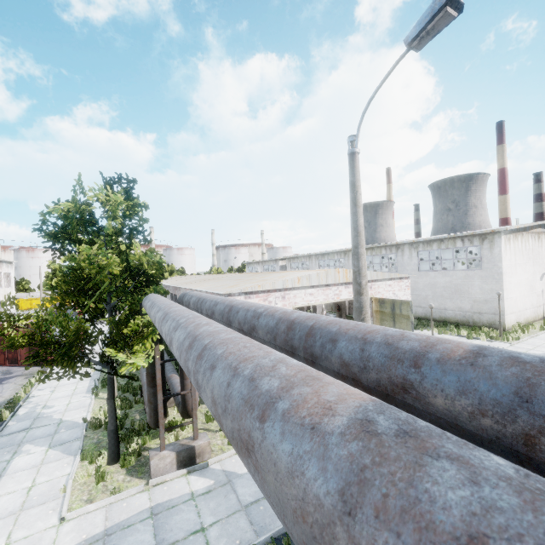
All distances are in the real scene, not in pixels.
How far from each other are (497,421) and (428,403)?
0.33 meters

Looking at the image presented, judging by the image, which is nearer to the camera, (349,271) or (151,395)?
(151,395)

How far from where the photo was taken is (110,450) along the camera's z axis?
8656 millimetres

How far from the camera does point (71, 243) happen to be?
27.5 feet

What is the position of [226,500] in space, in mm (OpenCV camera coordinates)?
(-1205, 5914, 7074)

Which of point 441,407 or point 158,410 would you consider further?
point 158,410

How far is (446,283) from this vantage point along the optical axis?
993 inches

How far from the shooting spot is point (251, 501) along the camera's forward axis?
6.95 metres

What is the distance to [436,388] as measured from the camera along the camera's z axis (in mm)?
1498

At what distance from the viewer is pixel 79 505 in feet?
23.5

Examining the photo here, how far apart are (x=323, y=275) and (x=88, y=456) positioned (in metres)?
11.7

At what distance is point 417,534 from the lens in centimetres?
58

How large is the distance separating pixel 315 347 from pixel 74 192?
8419 mm

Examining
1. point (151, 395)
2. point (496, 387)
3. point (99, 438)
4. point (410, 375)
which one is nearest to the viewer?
point (496, 387)

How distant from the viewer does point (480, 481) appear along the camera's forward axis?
0.61 metres

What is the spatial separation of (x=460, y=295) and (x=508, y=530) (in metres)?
28.8

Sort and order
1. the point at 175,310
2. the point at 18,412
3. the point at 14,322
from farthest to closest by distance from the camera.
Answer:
1. the point at 18,412
2. the point at 14,322
3. the point at 175,310

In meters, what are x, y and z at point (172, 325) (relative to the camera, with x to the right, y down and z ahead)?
(-1.23, 0.66, 3.36)

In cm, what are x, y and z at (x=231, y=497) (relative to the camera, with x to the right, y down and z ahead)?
(-108, 591, 714)

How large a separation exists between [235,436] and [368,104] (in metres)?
7.01

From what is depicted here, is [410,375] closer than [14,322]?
Yes

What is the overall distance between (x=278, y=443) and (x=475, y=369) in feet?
3.61

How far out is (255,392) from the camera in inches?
51.0
